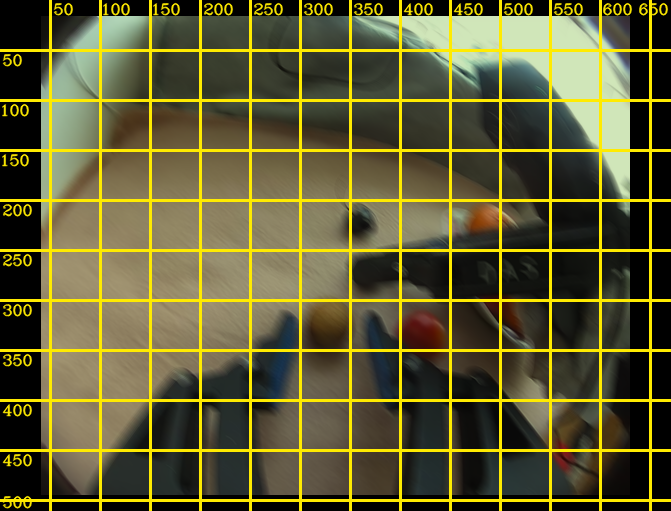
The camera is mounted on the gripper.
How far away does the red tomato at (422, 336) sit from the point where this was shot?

Around 11.8 cm.

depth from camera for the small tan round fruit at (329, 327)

The depth is 11.3 cm.

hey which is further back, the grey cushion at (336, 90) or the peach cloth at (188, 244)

The more distant is the grey cushion.

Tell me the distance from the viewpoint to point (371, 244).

Estimated at 19.1 cm.

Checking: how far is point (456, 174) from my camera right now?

Depth: 36.7 cm.

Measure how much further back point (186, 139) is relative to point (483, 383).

15.0 cm farther.

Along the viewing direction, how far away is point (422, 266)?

Roughly 10.1 cm.

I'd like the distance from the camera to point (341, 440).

Estimated at 8.9 cm.

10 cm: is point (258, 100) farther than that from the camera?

Yes

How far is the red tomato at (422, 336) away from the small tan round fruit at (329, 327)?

Straight line: 5.4 cm.

